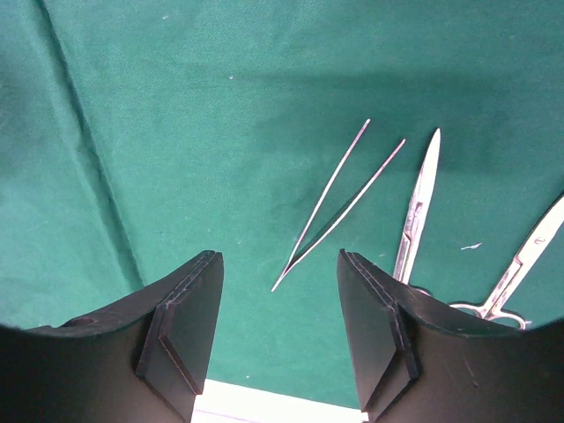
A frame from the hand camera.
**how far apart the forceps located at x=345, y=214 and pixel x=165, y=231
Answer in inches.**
5.0

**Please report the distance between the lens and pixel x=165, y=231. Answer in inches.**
9.6

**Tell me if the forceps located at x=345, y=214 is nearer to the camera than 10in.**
yes

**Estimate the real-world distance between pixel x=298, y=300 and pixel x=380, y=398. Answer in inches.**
6.6

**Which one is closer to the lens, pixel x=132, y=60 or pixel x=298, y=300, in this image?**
pixel x=132, y=60

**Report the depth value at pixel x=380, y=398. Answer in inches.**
3.5

